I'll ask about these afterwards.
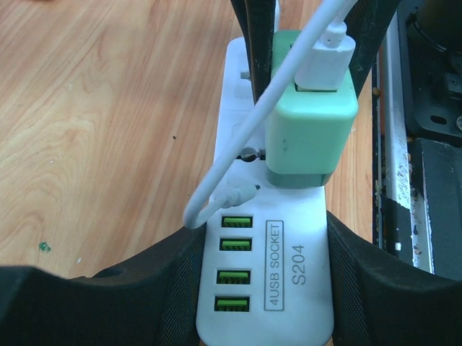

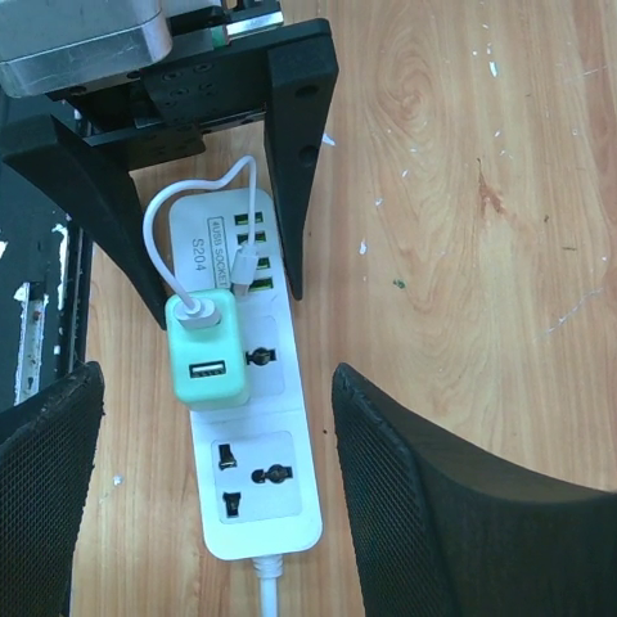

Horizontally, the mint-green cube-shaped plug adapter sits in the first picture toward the right.
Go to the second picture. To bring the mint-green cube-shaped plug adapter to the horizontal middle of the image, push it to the right.
